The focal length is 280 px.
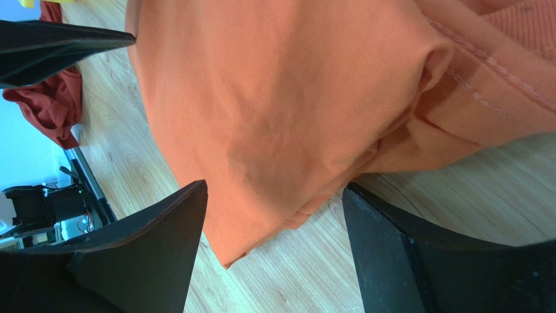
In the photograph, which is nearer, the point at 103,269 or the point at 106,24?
the point at 103,269

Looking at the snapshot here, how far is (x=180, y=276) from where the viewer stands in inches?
4.31

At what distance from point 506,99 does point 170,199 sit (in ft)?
0.401

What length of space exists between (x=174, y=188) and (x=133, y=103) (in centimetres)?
12.2

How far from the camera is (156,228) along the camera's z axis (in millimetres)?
89

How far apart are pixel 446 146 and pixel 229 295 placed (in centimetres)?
24.4

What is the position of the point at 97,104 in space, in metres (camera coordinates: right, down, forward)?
(-0.287, -0.082, 0.441)

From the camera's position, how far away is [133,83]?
0.327 m

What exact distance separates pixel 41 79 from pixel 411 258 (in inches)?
9.32

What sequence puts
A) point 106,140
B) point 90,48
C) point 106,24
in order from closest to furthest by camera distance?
point 90,48 < point 106,24 < point 106,140

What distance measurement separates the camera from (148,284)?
8.3 cm

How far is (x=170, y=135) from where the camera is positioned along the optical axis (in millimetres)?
204

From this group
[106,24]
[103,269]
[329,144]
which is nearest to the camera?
[103,269]

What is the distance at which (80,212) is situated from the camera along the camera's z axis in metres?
0.567

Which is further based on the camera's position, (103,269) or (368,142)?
(368,142)

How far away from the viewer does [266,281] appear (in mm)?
227

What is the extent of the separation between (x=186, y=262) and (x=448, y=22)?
0.131m

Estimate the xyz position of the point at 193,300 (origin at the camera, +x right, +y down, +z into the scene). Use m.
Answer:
(-0.101, 0.172, 0.335)

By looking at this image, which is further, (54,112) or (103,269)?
(54,112)

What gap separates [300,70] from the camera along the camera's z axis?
0.117 metres

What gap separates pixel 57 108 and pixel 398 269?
1.913ft

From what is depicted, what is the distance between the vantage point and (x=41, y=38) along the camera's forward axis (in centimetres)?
14.9

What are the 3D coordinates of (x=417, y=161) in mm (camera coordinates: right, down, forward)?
(57, 2, 115)
